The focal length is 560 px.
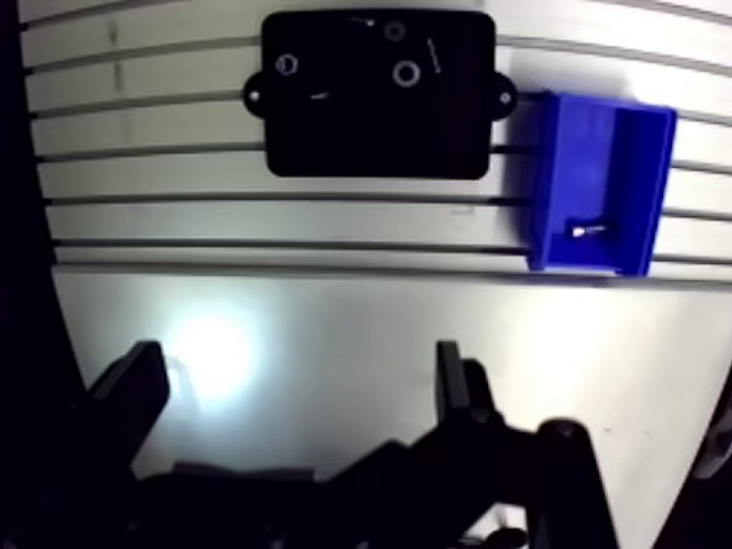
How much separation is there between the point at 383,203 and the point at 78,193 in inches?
13.09

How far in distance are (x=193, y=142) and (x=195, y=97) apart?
0.04 m

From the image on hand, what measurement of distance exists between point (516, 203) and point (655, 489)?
1.472 feet

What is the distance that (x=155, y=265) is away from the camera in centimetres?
57.8

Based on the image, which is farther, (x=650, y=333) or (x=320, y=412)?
(x=320, y=412)

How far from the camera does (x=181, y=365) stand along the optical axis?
2.015 feet

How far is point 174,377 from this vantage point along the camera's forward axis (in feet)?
2.06

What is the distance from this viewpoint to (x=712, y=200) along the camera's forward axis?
0.48 m

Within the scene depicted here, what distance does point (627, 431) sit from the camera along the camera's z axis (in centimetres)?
59.8

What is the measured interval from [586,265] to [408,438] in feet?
0.95

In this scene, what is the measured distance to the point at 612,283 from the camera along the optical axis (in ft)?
1.73

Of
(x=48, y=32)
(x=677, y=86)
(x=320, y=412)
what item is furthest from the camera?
(x=320, y=412)

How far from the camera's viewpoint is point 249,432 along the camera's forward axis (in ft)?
2.14

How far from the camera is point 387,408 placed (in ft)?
2.01

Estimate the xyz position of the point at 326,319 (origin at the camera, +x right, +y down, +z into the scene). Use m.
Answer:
(-0.040, 0.046, 0.574)

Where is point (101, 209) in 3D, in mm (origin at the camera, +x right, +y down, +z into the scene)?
(-286, -71, 556)

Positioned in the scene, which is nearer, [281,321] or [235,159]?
[235,159]

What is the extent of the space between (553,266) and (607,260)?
0.06 metres

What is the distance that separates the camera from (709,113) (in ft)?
1.46

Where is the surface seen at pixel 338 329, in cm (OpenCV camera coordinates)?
(-2.9, 5.6, 57.7)

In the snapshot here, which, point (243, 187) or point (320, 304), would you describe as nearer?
point (243, 187)

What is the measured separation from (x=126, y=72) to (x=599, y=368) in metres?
0.58

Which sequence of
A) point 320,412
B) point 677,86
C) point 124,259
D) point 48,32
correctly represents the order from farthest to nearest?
point 320,412 → point 124,259 → point 48,32 → point 677,86
